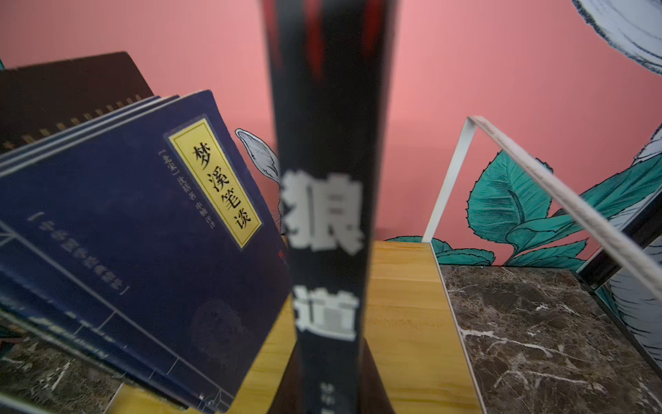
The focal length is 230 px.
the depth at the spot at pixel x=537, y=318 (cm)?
About 43.9 cm
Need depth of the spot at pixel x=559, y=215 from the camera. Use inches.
About 18.0 in
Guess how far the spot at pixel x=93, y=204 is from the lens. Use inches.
About 4.4 in
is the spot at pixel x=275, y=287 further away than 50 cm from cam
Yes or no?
No
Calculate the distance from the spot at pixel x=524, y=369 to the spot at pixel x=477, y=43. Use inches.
About 18.6 in
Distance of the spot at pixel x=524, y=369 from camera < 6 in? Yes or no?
No
